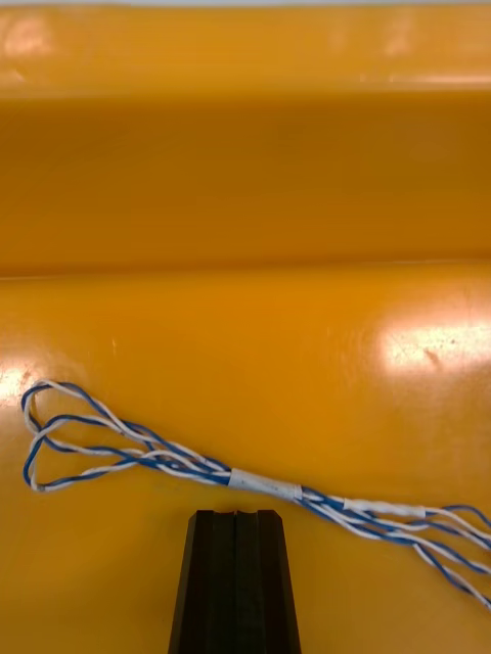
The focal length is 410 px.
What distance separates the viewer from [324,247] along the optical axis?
11.0 centimetres

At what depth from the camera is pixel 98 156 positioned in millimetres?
69

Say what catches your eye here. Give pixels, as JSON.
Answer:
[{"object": "blue-and-white cable", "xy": [205, 471]}]

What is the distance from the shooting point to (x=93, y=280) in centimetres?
11.8

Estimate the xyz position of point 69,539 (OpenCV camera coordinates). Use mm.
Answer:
(-45, 57, 107)

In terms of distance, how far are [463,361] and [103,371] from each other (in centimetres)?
10.4

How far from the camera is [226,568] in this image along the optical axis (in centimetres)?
8.5

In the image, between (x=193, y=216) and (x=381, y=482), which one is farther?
(x=381, y=482)

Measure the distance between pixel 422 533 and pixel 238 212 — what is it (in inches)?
3.85

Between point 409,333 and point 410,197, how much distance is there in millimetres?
46

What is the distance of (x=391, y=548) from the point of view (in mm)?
108

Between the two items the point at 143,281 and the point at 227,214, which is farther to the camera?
the point at 143,281

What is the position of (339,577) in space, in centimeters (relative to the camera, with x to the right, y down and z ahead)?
(2.7, 6.7, 10.7)

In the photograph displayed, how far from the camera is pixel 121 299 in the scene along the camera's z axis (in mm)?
117

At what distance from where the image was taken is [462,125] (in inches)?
2.57

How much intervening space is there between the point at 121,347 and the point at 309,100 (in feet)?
0.267

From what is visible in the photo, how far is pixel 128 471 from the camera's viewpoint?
0.110m
